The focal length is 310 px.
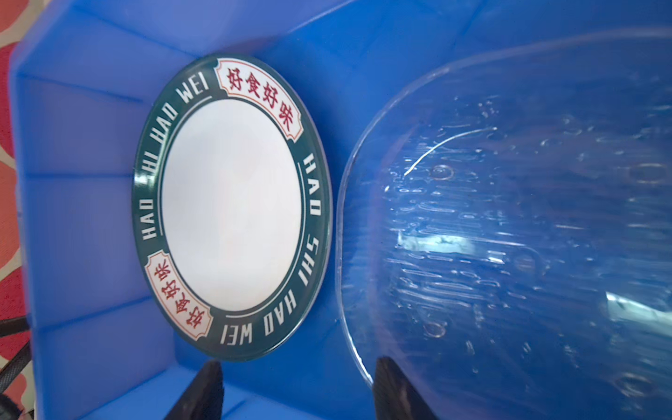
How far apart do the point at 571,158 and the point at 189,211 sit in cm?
21.7

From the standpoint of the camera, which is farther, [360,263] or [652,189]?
[360,263]

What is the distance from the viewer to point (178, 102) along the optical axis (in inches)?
8.17

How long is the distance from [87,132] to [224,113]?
11.3 cm

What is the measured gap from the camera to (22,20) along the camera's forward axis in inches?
15.82

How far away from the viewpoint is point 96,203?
21.6 centimetres

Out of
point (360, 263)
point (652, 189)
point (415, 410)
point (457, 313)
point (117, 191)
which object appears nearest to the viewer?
point (415, 410)

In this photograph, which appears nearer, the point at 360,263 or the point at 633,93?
the point at 633,93

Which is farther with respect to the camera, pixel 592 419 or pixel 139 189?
pixel 139 189

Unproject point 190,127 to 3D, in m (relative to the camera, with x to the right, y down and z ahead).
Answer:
(-0.105, -0.056, 0.211)

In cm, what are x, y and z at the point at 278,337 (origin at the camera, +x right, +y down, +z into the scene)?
(-3.3, 6.6, 17.5)

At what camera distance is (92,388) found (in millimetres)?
206

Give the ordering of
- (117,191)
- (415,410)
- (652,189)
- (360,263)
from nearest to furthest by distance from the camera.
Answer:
(415,410) < (652,189) < (360,263) < (117,191)

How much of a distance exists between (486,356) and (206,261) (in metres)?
0.17

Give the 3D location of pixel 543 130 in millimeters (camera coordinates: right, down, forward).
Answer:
(76, -28, 125)

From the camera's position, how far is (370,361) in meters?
0.17

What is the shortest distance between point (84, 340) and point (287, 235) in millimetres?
171

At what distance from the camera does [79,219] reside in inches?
8.13

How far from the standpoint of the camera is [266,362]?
0.20 meters

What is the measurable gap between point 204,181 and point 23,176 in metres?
0.12

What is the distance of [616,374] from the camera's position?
0.12m

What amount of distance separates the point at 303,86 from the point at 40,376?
241 mm

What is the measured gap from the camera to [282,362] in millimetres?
199
